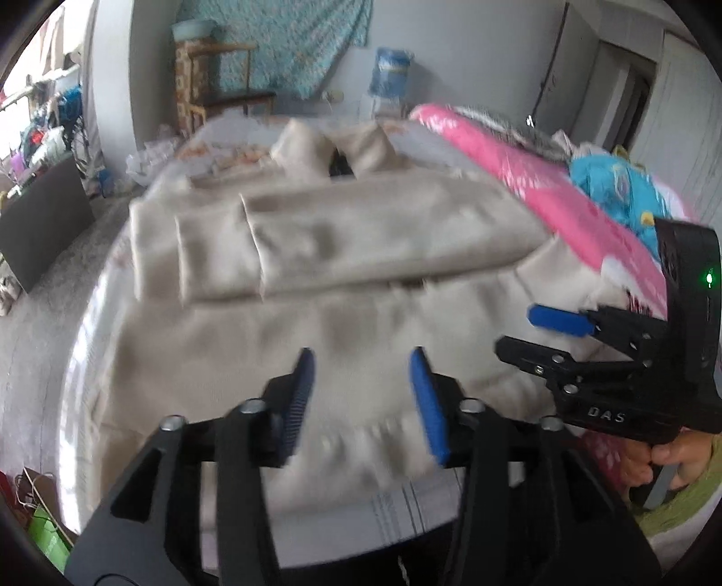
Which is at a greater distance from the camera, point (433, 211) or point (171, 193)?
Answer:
Point (433, 211).
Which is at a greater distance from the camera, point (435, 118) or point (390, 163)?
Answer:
Point (435, 118).
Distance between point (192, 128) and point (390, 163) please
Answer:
Around 162.6 centimeters.
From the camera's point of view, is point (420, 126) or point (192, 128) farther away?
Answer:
Point (192, 128).
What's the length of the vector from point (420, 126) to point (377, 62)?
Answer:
Around 136.6 centimeters.
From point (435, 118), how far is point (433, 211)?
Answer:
Around 62.2 centimeters.
